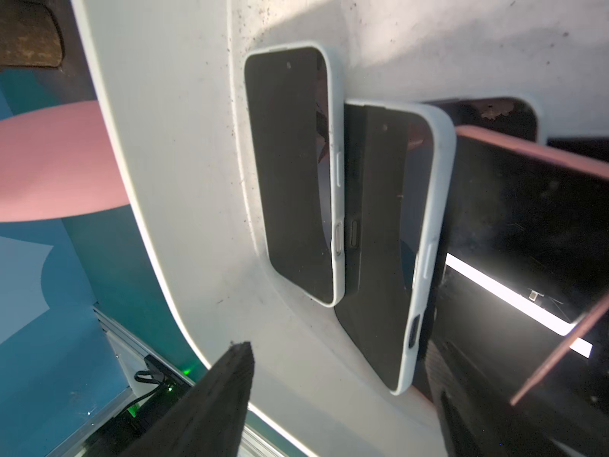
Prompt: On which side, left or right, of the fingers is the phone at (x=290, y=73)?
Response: Looks like left.

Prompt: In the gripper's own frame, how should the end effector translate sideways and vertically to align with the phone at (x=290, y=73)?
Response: Move 27mm left and 91mm up.

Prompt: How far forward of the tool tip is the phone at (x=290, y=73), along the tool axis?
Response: 79mm more.

